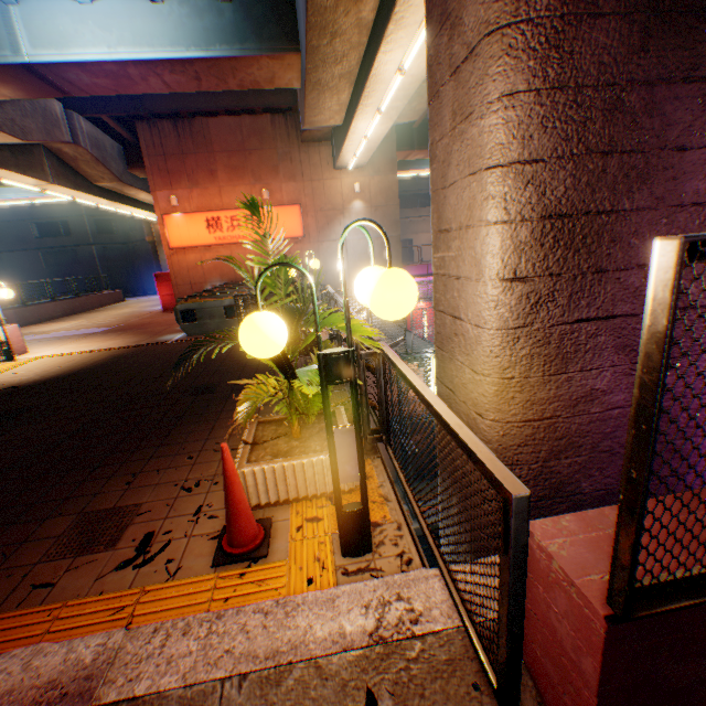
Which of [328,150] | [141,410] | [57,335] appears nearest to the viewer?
[141,410]

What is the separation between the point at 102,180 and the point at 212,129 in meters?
6.82

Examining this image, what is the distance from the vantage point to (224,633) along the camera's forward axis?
206cm

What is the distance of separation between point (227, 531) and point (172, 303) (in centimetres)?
1860

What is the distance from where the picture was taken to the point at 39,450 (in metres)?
4.65

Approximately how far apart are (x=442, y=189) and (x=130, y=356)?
30.4 feet

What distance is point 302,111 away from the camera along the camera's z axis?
1288 cm

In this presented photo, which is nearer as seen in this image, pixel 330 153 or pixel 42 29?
pixel 42 29

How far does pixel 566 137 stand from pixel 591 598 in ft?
8.72

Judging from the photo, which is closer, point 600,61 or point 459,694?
point 459,694

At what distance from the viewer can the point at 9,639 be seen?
2197mm

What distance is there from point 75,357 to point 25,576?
909 centimetres

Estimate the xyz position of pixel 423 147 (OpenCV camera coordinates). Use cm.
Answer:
(427, -1253, 2150)

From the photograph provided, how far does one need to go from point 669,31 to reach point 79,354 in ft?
42.6

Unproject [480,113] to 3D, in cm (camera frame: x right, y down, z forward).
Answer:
(90, -169, 249)

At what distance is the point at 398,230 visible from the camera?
19141mm

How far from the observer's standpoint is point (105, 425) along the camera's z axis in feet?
17.2

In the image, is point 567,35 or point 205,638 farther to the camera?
point 567,35

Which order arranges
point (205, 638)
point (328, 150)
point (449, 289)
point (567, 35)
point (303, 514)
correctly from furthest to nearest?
point (328, 150) > point (449, 289) > point (303, 514) > point (567, 35) > point (205, 638)

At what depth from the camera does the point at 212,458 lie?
407 cm

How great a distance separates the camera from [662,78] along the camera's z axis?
7.79 feet

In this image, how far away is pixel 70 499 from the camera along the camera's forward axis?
356 centimetres

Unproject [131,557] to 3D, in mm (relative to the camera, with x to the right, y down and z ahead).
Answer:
(-1727, 1598, 2756)
